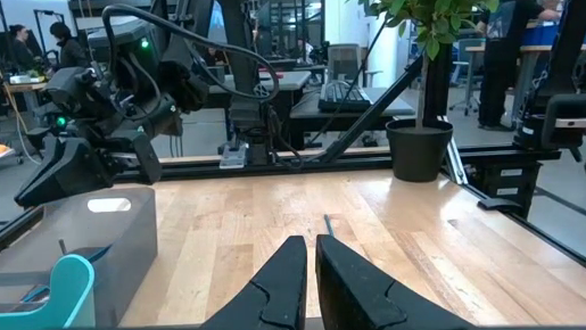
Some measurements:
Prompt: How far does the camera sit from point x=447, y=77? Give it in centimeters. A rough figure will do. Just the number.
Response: 72

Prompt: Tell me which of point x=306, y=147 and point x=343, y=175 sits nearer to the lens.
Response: point x=343, y=175

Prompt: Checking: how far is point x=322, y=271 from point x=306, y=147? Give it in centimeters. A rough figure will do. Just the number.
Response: 96

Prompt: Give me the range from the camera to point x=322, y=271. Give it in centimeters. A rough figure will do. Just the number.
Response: 9

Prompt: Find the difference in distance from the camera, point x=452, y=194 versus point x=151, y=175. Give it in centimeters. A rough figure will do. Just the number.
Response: 29

